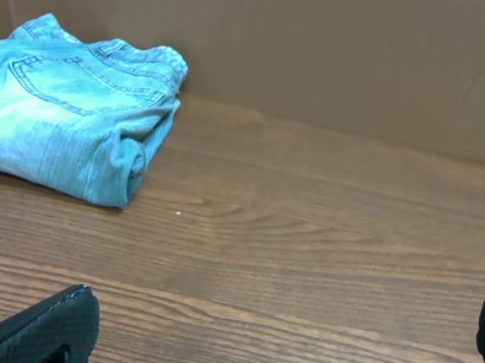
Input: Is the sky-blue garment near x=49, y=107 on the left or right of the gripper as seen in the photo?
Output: I'm going with left.
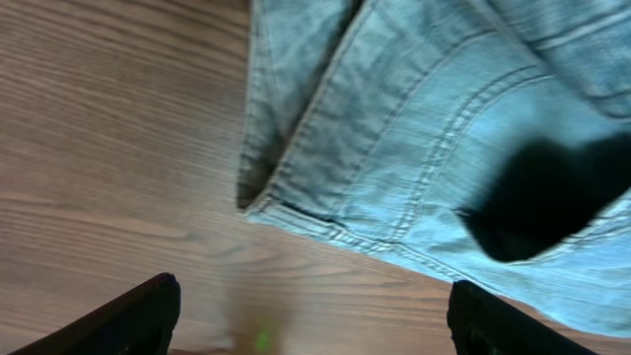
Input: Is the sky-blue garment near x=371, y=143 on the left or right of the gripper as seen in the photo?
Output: I'm going with right.
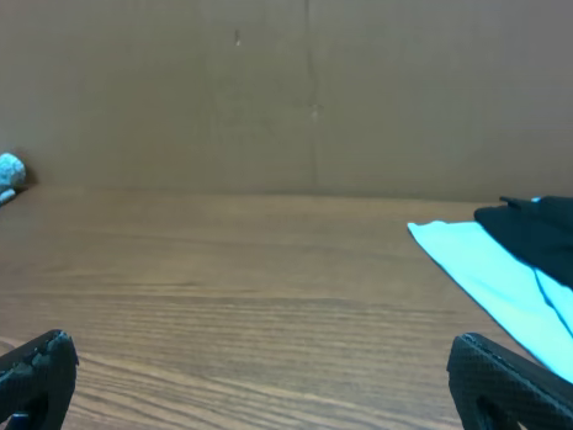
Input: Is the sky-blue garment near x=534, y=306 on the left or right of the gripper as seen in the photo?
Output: I'm going with right.
